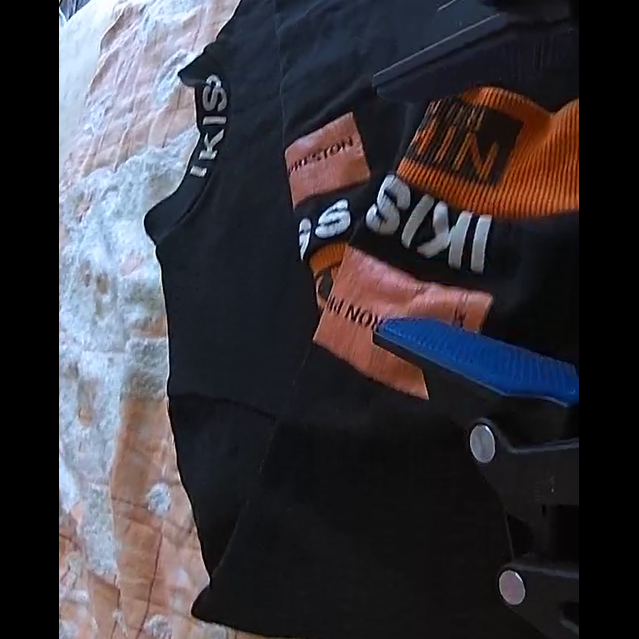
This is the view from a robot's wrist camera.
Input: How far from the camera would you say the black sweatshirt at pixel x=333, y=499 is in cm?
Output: 20.1
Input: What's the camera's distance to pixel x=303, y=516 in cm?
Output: 21.0
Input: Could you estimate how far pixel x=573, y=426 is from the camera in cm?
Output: 7.0
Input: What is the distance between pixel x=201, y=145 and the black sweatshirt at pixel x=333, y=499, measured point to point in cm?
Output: 25.3
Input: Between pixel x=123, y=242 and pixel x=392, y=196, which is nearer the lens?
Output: pixel x=392, y=196
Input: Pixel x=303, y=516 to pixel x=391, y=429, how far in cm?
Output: 6.0
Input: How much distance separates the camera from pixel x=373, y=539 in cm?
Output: 18.2
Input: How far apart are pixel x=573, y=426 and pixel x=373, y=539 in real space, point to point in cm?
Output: 13.2
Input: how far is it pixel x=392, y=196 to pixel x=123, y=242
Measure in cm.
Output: 27.6
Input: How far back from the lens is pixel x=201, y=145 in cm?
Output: 33.4
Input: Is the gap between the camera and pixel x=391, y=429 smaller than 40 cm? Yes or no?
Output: yes
